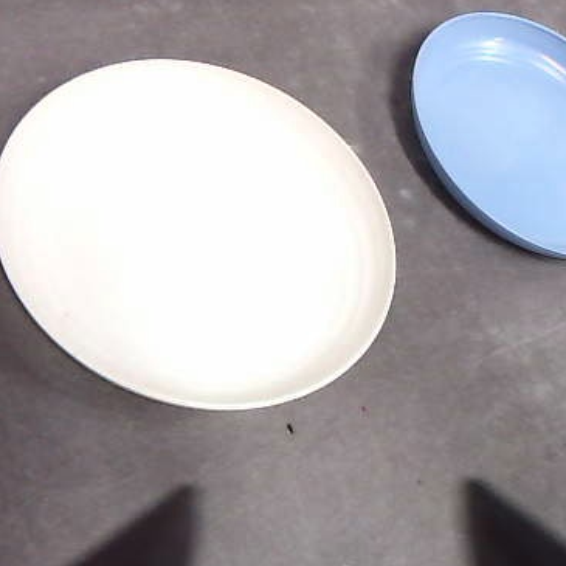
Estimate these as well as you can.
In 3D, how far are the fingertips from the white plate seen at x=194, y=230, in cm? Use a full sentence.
The distance from the fingertips to the white plate seen at x=194, y=230 is 27.5 cm.

